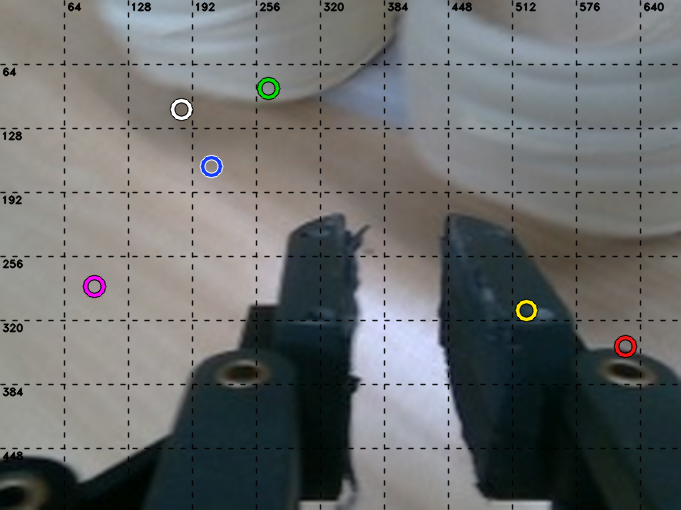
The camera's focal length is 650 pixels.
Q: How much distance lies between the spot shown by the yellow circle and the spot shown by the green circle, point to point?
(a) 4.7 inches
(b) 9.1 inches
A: (a) 4.7 inches
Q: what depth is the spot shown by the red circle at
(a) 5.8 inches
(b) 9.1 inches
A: (a) 5.8 inches
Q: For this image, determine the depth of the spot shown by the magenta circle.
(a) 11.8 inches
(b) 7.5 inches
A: (b) 7.5 inches
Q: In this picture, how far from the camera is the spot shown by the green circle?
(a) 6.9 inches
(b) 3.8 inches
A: (a) 6.9 inches
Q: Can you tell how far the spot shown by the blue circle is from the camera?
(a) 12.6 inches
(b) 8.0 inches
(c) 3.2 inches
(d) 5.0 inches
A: (b) 8.0 inches
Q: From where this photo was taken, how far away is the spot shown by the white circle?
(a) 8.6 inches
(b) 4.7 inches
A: (a) 8.6 inches
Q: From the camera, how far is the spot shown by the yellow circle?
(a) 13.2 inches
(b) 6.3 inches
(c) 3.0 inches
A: (c) 3.0 inches
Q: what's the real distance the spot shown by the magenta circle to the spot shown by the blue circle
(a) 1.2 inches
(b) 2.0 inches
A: (b) 2.0 inches
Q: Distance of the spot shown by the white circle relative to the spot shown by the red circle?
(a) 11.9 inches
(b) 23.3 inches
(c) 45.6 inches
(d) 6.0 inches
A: (d) 6.0 inches
